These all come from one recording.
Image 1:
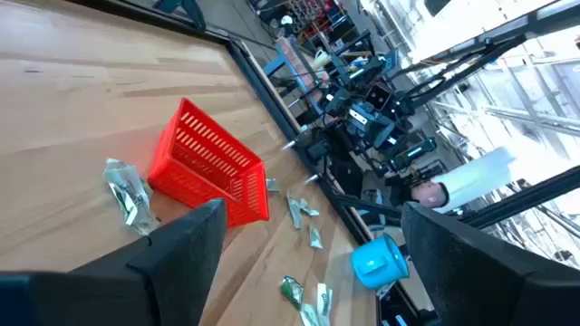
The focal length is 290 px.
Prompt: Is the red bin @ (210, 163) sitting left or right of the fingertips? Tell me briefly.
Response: Pretty sure it's left.

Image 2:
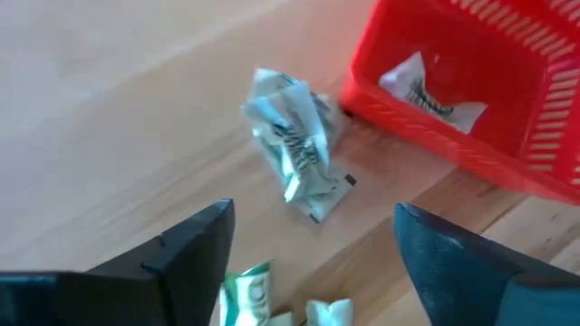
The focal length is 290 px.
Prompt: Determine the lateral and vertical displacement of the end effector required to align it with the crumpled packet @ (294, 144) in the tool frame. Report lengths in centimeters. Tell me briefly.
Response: Correction is 0.9 centimeters to the left and 1.6 centimeters up.

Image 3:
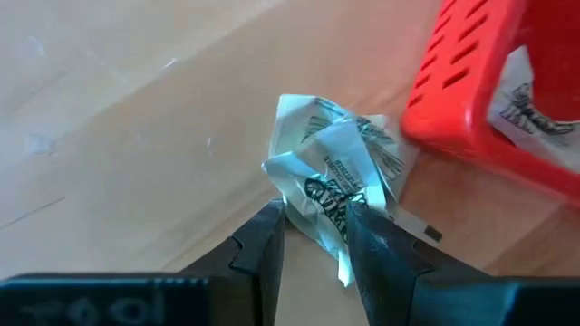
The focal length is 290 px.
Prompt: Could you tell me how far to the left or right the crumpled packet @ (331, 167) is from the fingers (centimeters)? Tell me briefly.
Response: Just about 0.3 centimeters to the right.

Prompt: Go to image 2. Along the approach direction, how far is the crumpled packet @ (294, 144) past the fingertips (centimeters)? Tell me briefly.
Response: Around 4.2 centimeters to go.

